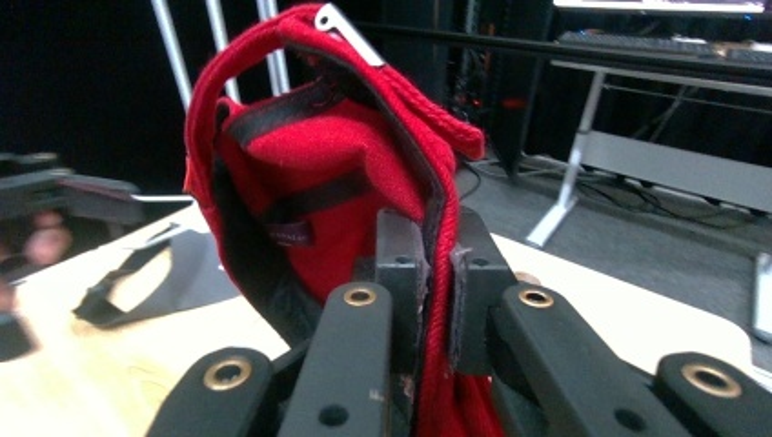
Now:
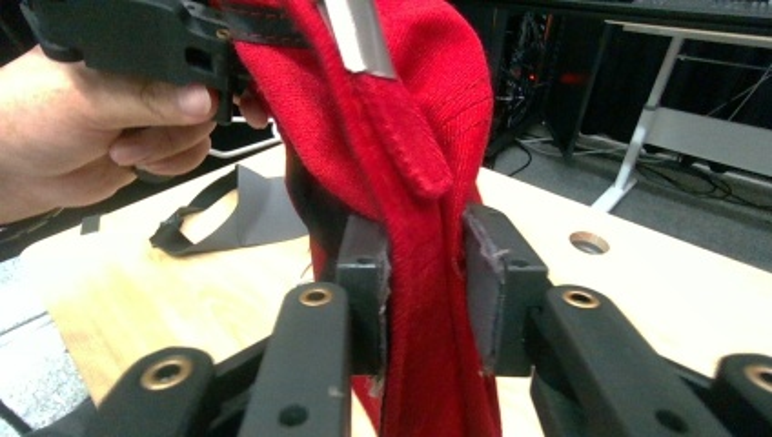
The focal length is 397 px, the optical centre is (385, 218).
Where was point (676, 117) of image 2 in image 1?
[606, 140]
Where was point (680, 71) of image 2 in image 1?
[605, 99]
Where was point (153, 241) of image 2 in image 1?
[78, 312]
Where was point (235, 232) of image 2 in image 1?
[170, 295]
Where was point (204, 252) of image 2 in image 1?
[136, 320]
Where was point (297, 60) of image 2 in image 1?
moved
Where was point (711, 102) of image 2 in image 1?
[635, 125]
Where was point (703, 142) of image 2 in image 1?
[632, 162]
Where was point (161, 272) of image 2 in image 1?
[86, 347]
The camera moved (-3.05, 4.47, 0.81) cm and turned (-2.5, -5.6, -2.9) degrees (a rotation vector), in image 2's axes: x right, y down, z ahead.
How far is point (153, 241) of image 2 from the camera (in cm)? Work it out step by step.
Same point in image 1: (78, 312)
Lens distortion: small
Corrected for the turn = (78, 312) rotated by (2.5, 5.6, 2.9) degrees = (134, 275)
Parallax in y = 275 - 241 = 34 px
Pixels from centre = 275 - 218 = 57 px
Depth = (focal length * move down - pixels from centre * move ahead) / parallax = (397 * 4.47 - 57 * 0.81) / 34 = (1774.59 - 46.17) / 34 = 1728.42 / 34 = 50.8 cm
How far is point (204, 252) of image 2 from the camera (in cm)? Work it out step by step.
Same point in image 1: (136, 320)
Lens distortion: small
Corrected for the turn = (136, 320) rotated by (2.5, 5.6, 2.9) degrees = (185, 286)
Parallax in y = 286 - 252 = 34 px
Pixels from centre = 286 - 218 = 68 px
Depth = (focal length * move down - pixels from centre * move ahead) / parallax = (397 * 4.47 - 68 * 0.81) / 34 = (1774.59 - 55.08) / 34 = 1719.51 / 34 = 50.6 cm
